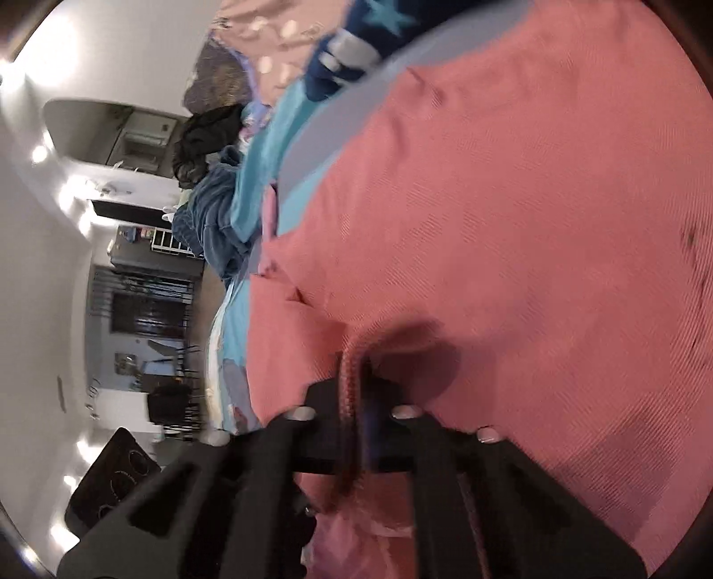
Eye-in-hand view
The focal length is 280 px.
Need to know the nearer one: pixel (146, 174) or pixel (522, 290).
Pixel (522, 290) sits closer.
Need to know the nearer one: pixel (383, 457) or pixel (538, 173).
Pixel (383, 457) sits closer.
Need to know the nearer one: pixel (456, 337) or pixel (253, 161).
Pixel (456, 337) sits closer.
What's the depth to pixel (470, 463)?
The camera is 6.1 centimeters from pixel (470, 463).
